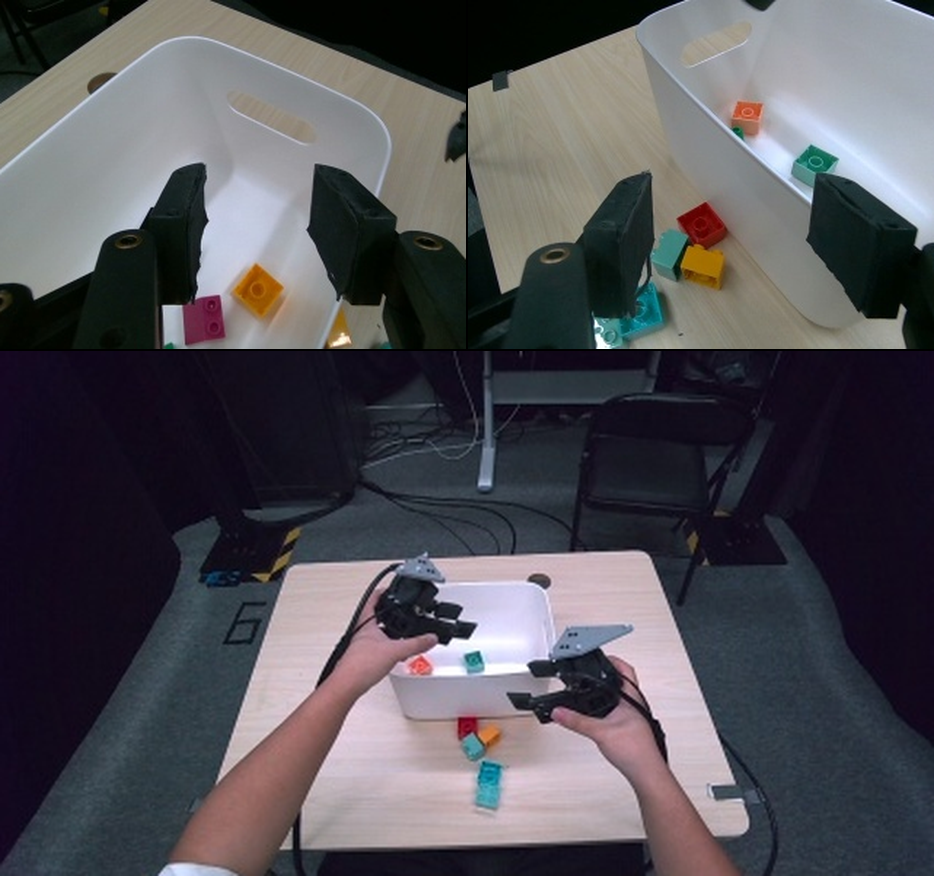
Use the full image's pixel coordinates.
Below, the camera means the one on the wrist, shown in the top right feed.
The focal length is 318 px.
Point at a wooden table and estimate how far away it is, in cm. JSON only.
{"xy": [564, 124], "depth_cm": 40.2}
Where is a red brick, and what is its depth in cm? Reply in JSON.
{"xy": [703, 223], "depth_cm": 28.4}
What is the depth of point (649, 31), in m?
0.25
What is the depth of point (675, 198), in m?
0.32
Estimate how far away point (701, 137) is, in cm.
21.1
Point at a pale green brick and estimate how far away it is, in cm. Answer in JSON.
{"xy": [669, 255], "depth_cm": 25.2}
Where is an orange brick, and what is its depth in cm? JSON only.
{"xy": [748, 115], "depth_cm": 34.7}
